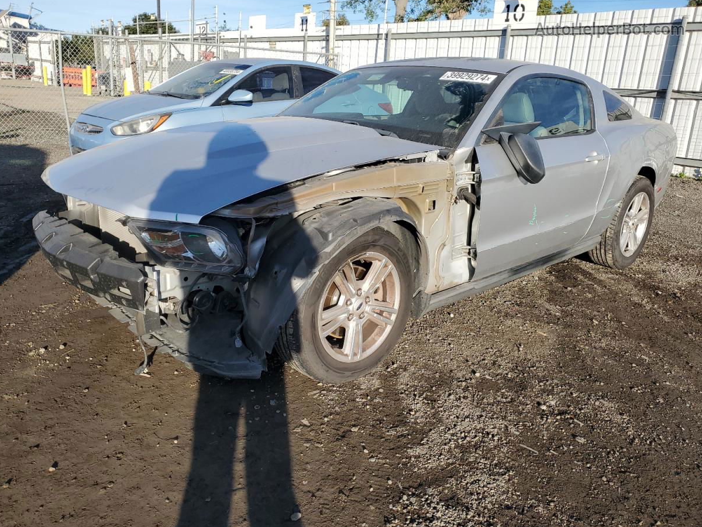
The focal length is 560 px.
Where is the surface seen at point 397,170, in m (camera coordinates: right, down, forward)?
(0.25, -0.50, 3.03)

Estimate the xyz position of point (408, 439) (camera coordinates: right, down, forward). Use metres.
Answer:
(0.28, 0.85, 2.72)

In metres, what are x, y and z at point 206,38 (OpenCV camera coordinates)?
(-5.75, -8.93, 22.35)

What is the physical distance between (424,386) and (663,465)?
1207 millimetres

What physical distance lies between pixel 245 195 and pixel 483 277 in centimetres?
189

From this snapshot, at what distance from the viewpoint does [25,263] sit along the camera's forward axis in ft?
15.2

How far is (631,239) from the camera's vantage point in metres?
5.26

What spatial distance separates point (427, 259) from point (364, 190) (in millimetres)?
646

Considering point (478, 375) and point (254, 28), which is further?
point (254, 28)

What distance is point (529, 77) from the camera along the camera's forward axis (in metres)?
3.98

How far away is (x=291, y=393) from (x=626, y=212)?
3.58m

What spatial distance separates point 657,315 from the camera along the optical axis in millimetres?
4376

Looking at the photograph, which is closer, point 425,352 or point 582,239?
point 425,352

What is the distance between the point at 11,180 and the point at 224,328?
241 inches

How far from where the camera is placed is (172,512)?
220 cm

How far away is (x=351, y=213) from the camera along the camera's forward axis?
9.25 ft

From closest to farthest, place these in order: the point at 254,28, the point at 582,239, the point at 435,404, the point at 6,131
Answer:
the point at 435,404 → the point at 582,239 → the point at 6,131 → the point at 254,28

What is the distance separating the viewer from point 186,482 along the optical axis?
236 centimetres

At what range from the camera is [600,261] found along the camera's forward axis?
17.0 feet

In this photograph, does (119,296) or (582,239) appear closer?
(119,296)

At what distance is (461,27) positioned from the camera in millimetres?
12515

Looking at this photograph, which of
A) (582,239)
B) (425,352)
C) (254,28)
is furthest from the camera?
(254,28)

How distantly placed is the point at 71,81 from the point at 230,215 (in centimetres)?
2961
